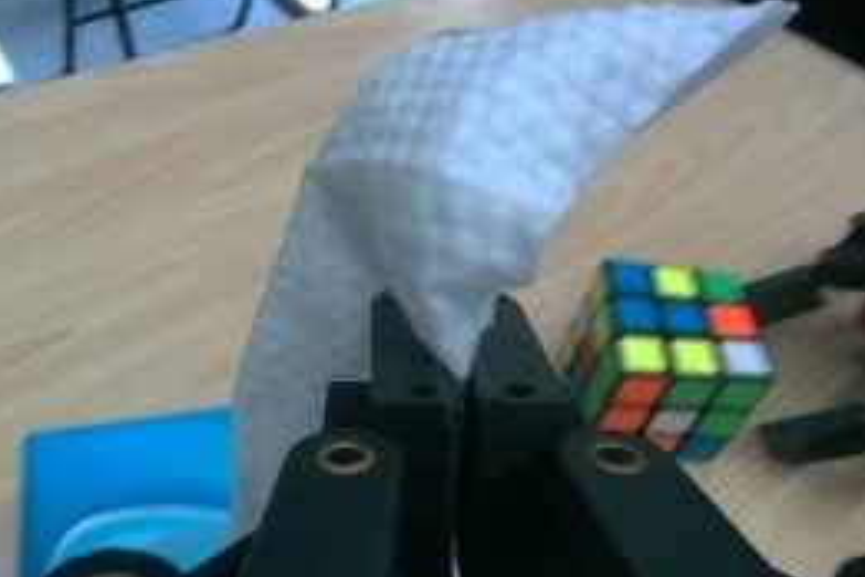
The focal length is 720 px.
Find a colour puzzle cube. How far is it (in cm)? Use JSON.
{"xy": [661, 356], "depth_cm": 25.7}
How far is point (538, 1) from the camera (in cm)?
55.6
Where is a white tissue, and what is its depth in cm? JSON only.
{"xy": [485, 124], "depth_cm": 8.5}
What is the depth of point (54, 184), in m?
0.376
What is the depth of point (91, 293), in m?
0.330
